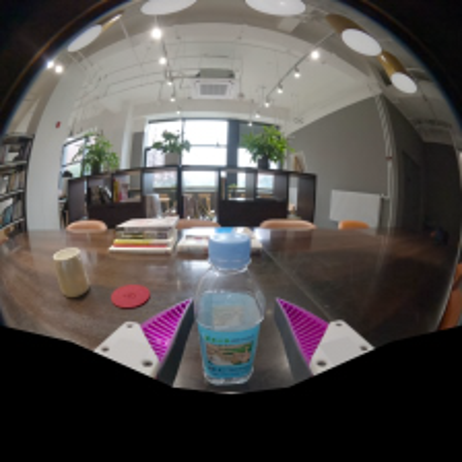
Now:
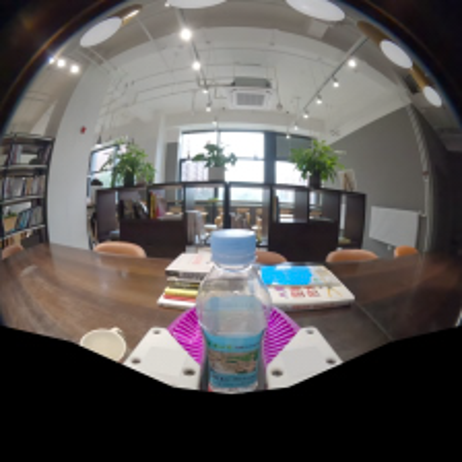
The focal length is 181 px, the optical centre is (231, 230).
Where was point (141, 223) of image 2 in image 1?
[105, 207]
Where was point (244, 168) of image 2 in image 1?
[206, 154]
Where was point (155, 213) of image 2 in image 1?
[118, 197]
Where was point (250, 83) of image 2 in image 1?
[214, 74]
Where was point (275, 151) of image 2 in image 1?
[238, 138]
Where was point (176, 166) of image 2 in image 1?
[141, 154]
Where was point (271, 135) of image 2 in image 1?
[234, 122]
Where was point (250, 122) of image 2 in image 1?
[214, 111]
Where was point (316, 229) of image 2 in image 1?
[264, 207]
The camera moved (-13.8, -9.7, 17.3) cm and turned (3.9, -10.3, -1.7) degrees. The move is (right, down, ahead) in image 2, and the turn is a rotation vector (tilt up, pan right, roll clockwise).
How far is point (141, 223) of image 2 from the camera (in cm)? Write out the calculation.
Match in image 1: (105, 207)
Lens distortion: too large to triangulate
Estimated depth: about 159.5 cm
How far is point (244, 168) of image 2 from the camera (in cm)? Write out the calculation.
Match in image 1: (206, 154)
Lens distortion: too large to triangulate
Estimated depth: about 588.5 cm
